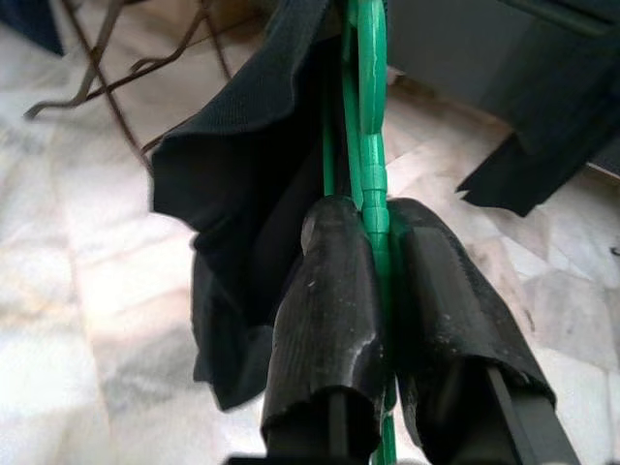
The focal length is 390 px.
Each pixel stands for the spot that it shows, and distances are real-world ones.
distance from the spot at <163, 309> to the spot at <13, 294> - 29.1 centimeters.
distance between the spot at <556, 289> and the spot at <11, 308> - 130.3 centimeters.
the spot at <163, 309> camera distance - 82.6 centimeters.
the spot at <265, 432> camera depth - 5.9 centimeters.
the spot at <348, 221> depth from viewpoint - 7.6 centimeters.
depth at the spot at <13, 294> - 77.9 centimeters.
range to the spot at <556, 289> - 107.5 centimeters.
